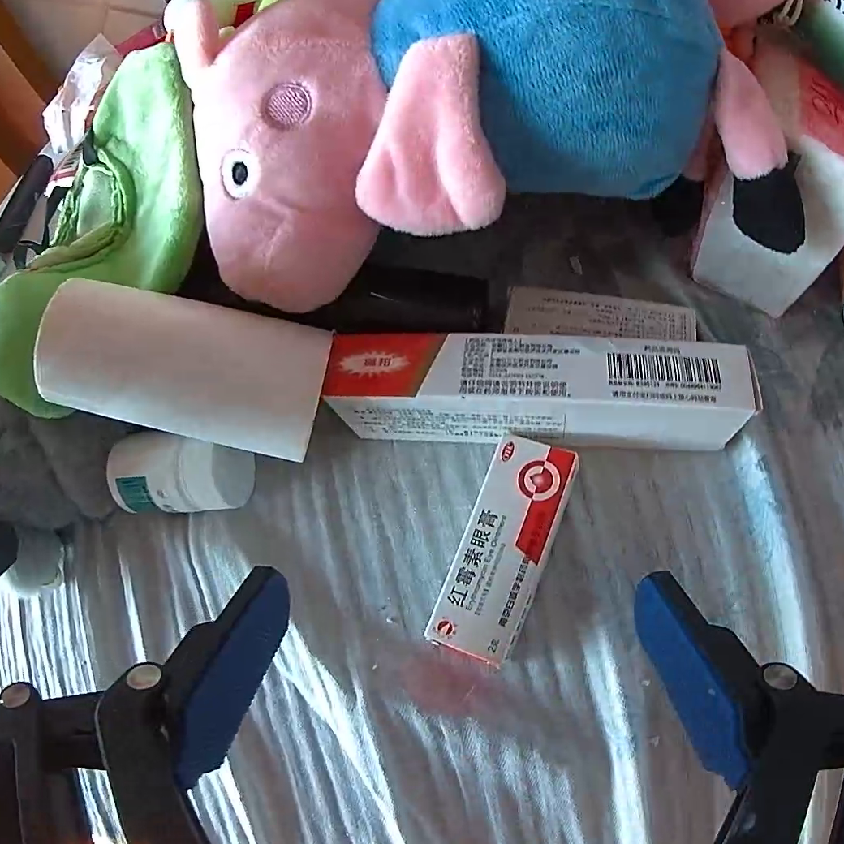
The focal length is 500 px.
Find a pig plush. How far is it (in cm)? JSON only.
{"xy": [443, 93], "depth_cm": 10.0}
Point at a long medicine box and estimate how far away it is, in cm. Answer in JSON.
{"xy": [540, 394], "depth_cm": 13.9}
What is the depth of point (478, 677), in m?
0.150
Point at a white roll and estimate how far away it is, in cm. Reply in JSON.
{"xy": [183, 369], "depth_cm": 13.3}
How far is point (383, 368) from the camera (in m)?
0.151
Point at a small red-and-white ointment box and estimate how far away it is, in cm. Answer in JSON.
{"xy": [504, 548], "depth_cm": 14.9}
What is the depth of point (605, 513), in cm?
16.3
